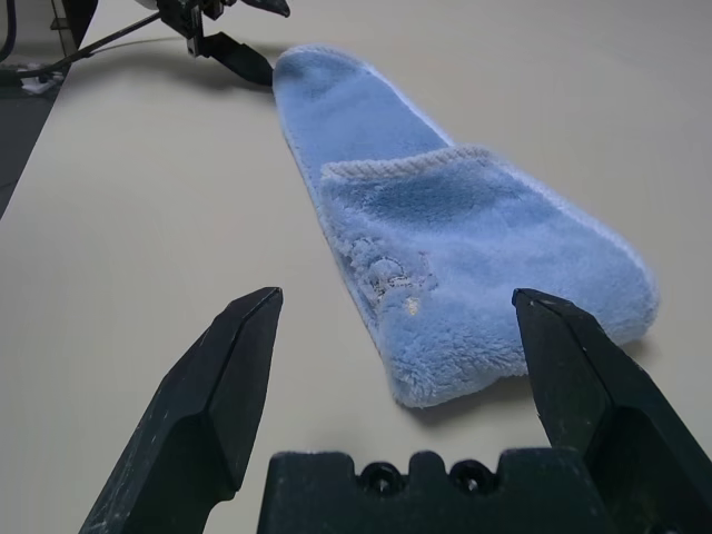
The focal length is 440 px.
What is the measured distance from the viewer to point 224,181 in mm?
274

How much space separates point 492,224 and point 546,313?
0.11 meters

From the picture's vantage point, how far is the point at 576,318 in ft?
0.32

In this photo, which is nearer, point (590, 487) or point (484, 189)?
point (590, 487)

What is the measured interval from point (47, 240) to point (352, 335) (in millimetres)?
169

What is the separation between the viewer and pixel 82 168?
27.9 centimetres

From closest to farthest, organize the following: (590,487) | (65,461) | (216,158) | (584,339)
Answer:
(590,487) → (584,339) → (65,461) → (216,158)

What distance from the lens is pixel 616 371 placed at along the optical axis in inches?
3.23

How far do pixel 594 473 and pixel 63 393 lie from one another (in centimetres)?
17.6

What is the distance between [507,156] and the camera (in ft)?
1.04

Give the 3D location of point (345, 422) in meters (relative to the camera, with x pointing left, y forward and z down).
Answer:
(0.002, 0.163, 0.057)

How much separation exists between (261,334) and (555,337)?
6.8cm

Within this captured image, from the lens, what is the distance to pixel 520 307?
0.395 ft

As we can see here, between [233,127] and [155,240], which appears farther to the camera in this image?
[233,127]

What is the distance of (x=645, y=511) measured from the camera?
0.07 m

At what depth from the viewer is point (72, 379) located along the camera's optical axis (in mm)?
170

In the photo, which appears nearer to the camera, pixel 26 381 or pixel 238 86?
pixel 26 381

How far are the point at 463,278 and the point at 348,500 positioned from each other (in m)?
0.13

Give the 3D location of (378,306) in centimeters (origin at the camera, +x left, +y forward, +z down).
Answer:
(-1.1, 17.0, 1.5)

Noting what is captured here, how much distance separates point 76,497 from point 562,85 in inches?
19.32

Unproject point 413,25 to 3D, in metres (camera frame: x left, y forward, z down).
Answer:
(-0.081, 0.563, -0.311)

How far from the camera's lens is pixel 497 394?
17.4 cm

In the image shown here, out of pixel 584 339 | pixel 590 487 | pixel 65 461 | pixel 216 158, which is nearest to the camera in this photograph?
pixel 590 487
